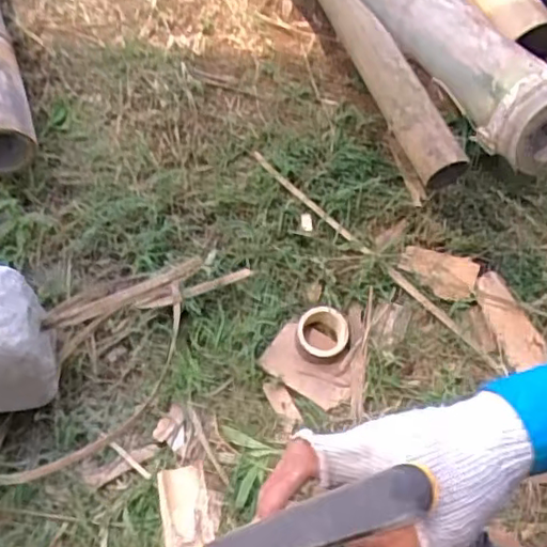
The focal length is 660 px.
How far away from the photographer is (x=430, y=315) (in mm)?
739

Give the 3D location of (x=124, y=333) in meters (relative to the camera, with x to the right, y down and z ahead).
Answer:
(-0.163, 0.066, 0.745)

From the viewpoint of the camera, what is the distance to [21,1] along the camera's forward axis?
2.829ft

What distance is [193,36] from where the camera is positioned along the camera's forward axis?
33.30 inches

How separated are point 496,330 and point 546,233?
134 mm

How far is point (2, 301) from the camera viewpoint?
569 millimetres

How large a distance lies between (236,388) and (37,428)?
20.4 centimetres

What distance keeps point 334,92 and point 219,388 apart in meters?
0.388

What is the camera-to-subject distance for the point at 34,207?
2.554 feet

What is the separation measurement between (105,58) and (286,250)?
0.337 meters

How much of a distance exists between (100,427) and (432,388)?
13.71 inches

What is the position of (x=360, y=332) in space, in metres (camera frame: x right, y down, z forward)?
(0.096, 0.065, 0.728)

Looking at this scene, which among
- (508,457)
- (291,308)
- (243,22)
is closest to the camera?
(508,457)

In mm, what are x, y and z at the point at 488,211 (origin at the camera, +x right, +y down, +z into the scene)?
(253, -73, 763)

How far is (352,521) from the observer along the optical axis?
1.077 ft

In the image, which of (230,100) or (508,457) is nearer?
(508,457)

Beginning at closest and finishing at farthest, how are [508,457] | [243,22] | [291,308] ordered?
[508,457] → [291,308] → [243,22]

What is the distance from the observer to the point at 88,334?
2.466 ft

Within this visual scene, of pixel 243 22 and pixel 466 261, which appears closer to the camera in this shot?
pixel 466 261

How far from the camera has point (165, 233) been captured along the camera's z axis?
0.752 m

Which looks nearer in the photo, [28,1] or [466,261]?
[466,261]

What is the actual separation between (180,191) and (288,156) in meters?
0.134

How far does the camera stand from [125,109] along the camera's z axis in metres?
0.805
